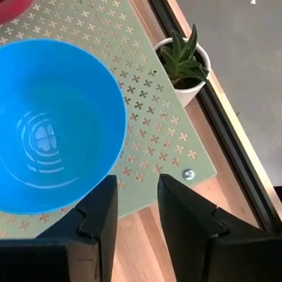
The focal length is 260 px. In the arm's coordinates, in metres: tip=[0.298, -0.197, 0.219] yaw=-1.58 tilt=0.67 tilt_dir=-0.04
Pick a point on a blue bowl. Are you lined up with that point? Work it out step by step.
Blue bowl: pixel (34, 126)
Spot straight below the gripper: (126, 203)
Gap right in the image ≈ -0.076 m
Gap up in the image ≈ 0.059 m
Image right, in the arm's axes = (cos(yaw), sin(yaw)) = (cos(-1.58), sin(-1.58)) = (-0.009, -1.000)
Image up, in the arm's axes = (-sin(yaw), cos(yaw)) = (1.000, -0.009)
Move = gap right × image right + gap up × image up = -0.076 × (-0.009, -1.000) + 0.059 × (1.000, -0.009) = (0.060, 0.075) m
Target = tip + move = (0.298, -0.197) + (0.060, 0.075) = (0.358, -0.122) m
Length of the move = √(0.060² + 0.075²) = 0.096 m
Lined up (within 0.02 m)? 0.096 ≥ 0.02, so no
